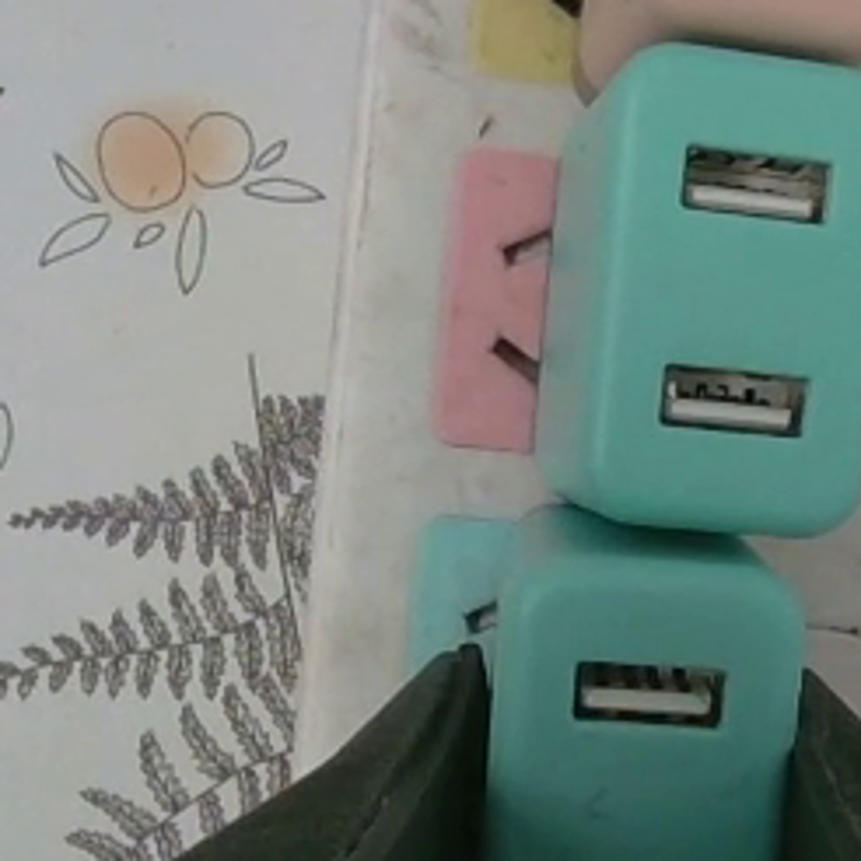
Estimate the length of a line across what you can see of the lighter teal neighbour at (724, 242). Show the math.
Physical size ~ 4.2 cm
Edge pixels: (694, 531), (744, 54)
Size in pixels = sqrt((744 - 694)**2 + (531 - 54)**2) = 480 px
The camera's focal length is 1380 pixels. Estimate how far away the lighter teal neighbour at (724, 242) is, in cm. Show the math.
Depth = focal length * physical size / size in pixels = 1380 * 4.2 / 480 = 12.1 cm
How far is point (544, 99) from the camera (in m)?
0.159
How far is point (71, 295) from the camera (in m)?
0.178
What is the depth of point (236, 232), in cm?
18.1
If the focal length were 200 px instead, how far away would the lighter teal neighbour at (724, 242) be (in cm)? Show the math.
Depth = focal length * physical size / size in pixels = 200 * 4.2 / 480 = 1.8 cm
